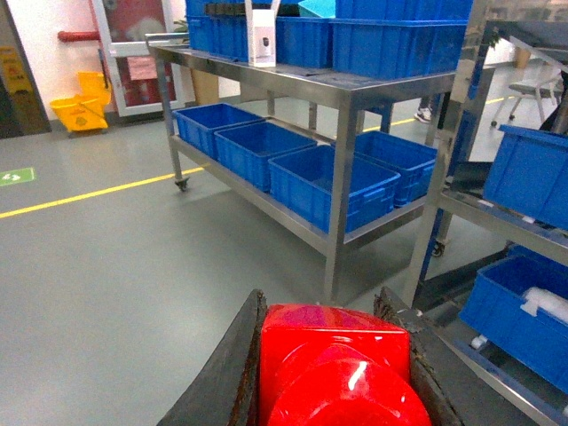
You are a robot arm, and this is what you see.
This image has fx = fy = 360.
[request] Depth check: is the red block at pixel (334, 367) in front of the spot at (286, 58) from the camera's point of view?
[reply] Yep
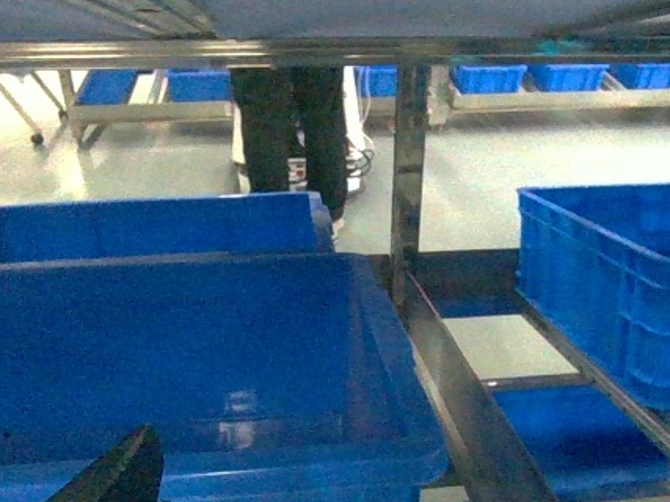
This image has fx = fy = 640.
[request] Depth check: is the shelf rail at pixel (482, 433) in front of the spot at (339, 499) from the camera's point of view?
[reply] Nope
